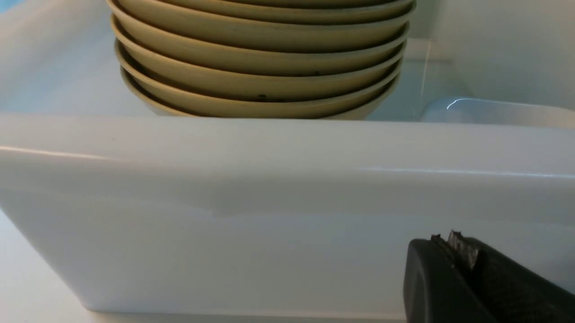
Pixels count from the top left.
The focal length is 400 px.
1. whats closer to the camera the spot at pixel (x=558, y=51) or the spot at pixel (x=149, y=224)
spot at pixel (x=149, y=224)
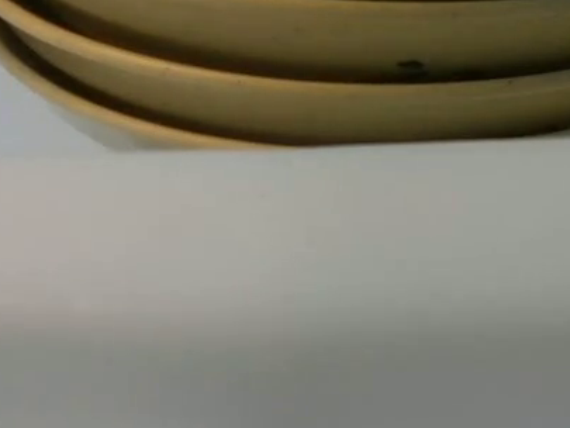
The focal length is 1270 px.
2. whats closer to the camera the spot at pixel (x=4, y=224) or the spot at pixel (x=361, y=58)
spot at pixel (x=4, y=224)
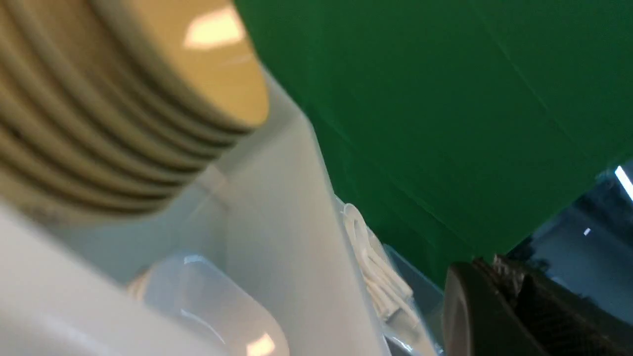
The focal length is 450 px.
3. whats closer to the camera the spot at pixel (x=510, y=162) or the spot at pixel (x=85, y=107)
spot at pixel (x=85, y=107)
